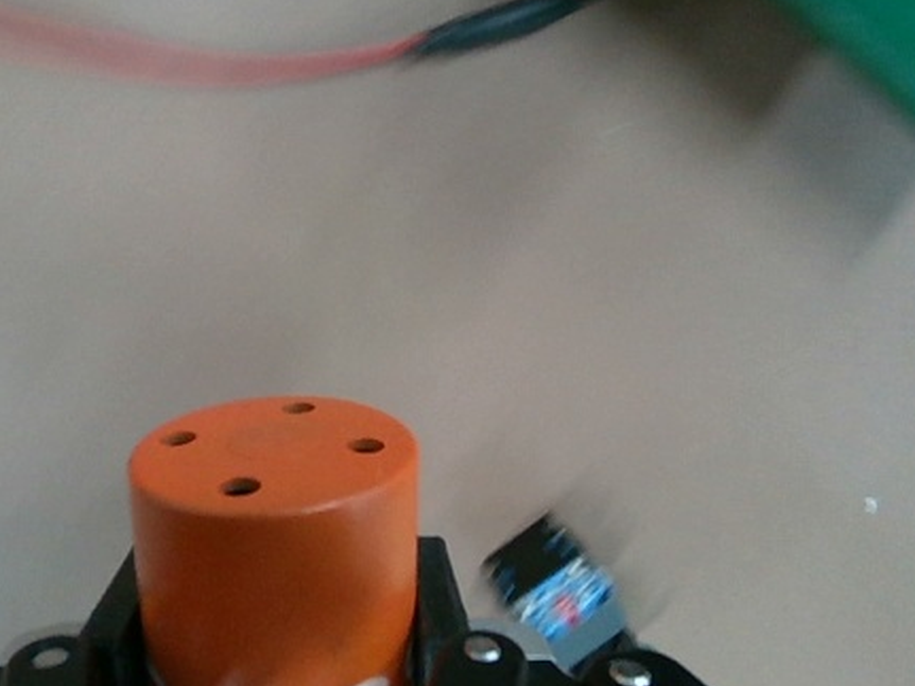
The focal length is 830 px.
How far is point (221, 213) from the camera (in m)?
0.26
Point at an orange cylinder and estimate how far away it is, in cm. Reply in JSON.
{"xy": [272, 570], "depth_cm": 10.6}
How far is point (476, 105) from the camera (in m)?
0.27
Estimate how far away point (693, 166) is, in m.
0.29
